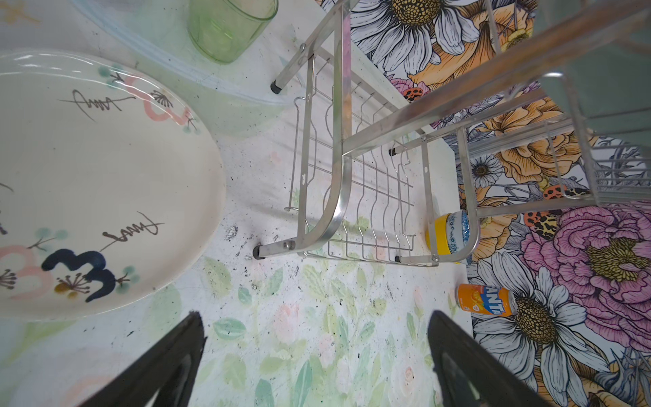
Query: Find x, y, z, in mm, such that the green tumbler is at the fingertip point plus (x, y, z) along the camera axes x right, y down, z forward.
Result: (-91, -215, 145)
